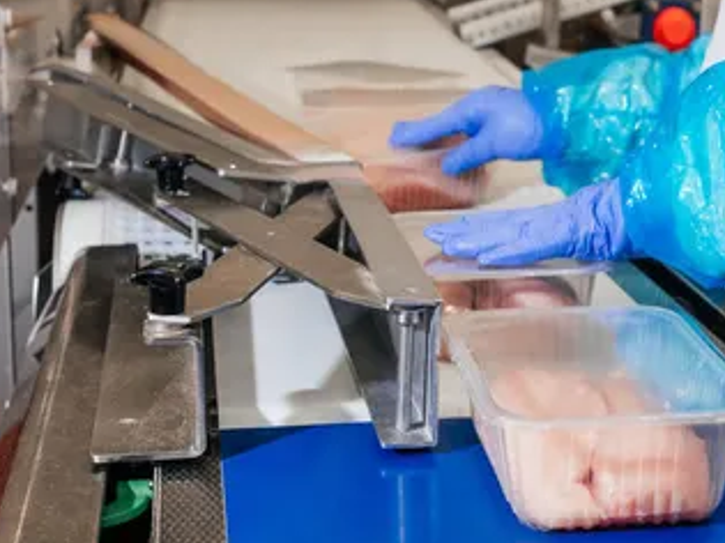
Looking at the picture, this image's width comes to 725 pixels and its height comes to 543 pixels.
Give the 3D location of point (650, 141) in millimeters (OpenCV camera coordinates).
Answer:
(234, -106, 1113)

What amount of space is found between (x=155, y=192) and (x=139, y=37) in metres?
0.76

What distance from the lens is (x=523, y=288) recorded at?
1202 millimetres

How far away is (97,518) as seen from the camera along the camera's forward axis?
851 millimetres

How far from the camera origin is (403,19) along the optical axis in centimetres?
262

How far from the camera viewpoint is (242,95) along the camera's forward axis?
173 cm

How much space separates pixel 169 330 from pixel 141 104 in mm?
568

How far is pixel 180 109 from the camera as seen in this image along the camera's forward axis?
1680mm

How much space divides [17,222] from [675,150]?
816mm

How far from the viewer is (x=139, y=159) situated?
147 centimetres

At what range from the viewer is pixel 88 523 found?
84 centimetres

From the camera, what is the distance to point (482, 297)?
121 centimetres

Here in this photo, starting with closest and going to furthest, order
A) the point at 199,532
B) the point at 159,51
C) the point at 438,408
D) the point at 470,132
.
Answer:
the point at 199,532 → the point at 438,408 → the point at 470,132 → the point at 159,51

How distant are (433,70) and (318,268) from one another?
3.78 feet

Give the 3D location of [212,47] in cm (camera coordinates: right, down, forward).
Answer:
(-25, -37, 231)

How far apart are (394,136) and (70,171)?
1.18 ft

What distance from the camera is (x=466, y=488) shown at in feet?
3.06

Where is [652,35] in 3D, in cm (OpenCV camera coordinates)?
(48, -39, 225)

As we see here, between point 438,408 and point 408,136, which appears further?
point 408,136

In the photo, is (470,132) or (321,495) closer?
(321,495)

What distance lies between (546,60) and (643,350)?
55.0 inches

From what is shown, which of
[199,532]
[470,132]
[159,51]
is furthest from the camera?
[159,51]

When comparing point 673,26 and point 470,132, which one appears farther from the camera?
point 673,26
